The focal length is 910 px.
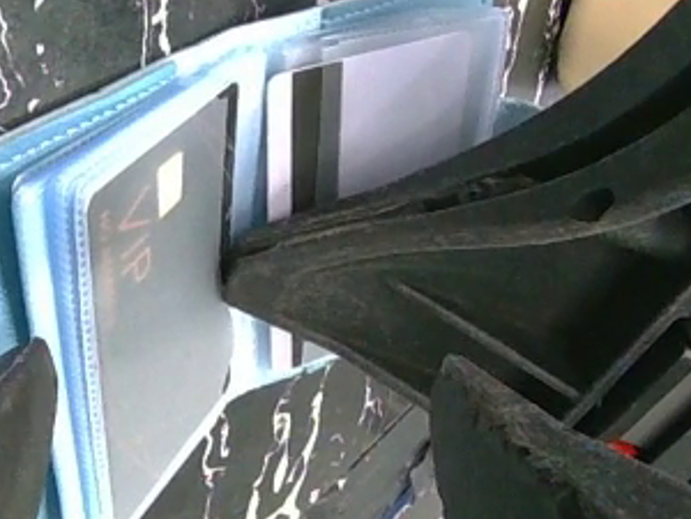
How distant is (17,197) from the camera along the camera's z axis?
0.134 meters

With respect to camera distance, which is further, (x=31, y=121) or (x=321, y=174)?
(x=321, y=174)

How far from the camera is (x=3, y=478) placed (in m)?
0.116

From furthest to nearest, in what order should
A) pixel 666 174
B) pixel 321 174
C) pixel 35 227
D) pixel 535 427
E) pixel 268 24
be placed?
pixel 321 174 > pixel 268 24 > pixel 666 174 > pixel 35 227 > pixel 535 427

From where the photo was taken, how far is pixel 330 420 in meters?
0.324

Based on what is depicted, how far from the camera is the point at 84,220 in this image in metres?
0.142

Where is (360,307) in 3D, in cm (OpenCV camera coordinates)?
(0.3, 1.1, 19.9)

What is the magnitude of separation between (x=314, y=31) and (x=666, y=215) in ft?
0.273

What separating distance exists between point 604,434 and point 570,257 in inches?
1.50

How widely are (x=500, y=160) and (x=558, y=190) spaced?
19 mm

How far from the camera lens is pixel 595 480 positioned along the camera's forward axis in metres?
0.094

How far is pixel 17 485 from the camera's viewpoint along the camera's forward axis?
12.5cm

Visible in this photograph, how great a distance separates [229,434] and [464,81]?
11.5 centimetres

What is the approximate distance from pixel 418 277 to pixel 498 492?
0.087 metres

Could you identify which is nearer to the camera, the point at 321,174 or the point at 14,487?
the point at 14,487

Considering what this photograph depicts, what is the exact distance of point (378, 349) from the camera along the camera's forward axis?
205mm

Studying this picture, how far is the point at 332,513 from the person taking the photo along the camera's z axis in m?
0.367

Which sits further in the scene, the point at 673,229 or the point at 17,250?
the point at 673,229

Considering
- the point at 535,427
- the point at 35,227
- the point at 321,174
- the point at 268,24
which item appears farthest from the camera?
the point at 321,174

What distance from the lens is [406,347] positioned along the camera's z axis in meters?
0.204

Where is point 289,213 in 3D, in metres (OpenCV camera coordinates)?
(-0.013, -0.011, 0.210)

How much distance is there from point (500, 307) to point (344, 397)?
0.141 metres

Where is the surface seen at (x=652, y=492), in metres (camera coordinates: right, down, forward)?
(0.030, 0.023, 0.092)
